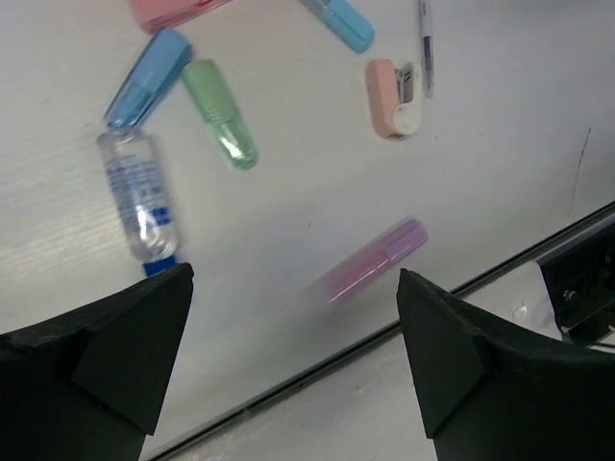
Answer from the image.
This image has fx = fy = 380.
Q1. The surface at (442,14) and the surface at (105,68): which is further from the camera?
A1. The surface at (442,14).

Q2. Is the surface at (432,288) out past 20 cm from the camera?
A2. No.

Q3. Work out how far the surface at (432,288) is from the surface at (347,60).
A3. ~26.1 cm.

Q4. How far does the surface at (347,60) lie from the point of view of this shot?
A4. ~31.9 cm.

Q5. Find the depth of the surface at (207,181).
A5. ~28.8 cm.

Q6. So which is further, the surface at (100,164) or the surface at (498,370)?
A6. The surface at (100,164).

